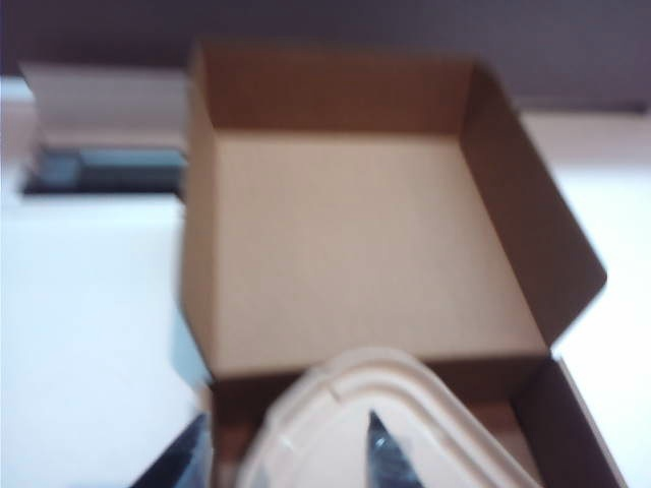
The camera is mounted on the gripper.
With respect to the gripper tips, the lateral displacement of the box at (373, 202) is thirty-five millimetres to the right.
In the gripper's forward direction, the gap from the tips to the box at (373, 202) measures two hundred forty millimetres.
